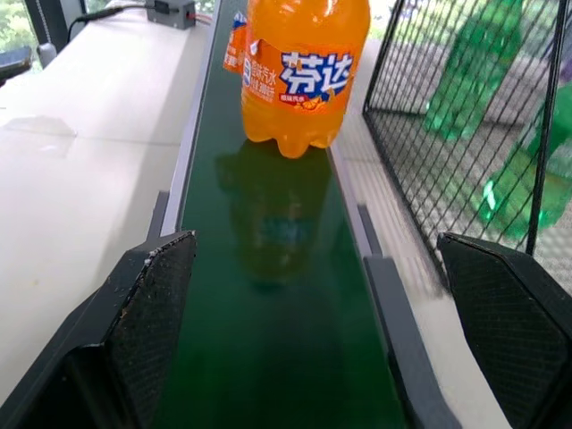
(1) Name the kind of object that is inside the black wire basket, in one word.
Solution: Bottles
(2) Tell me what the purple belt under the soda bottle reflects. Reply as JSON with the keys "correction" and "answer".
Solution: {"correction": "The belt is dark green, not purple.", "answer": "It reflects the soda bottle standing on it."}
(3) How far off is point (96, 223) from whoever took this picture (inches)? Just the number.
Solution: 9.8
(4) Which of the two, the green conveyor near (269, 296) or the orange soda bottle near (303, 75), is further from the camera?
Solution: orange soda bottle
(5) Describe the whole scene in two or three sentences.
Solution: A dark green conveyor belt runs away from the camera between white surfaces, with an orange soda bottle standing on it and part of another showing behind. To the right, a black wire mesh basket holds green plastic bottles. The two dark jaws of a gripper reach in from the lower left and right.
